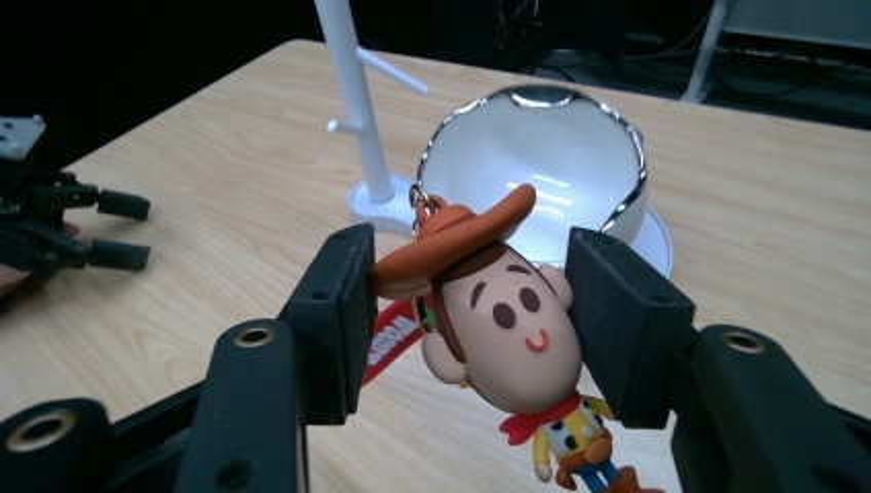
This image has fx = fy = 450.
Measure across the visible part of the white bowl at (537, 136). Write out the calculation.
Physical size ≈ 13.1 cm
Edges: (457, 110), (637, 228)
Size in pixels = √((637 - 457)² + (228 - 110)²) = 215 px
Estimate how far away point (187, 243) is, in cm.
39.7
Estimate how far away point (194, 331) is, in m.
0.326
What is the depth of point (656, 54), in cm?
177.3
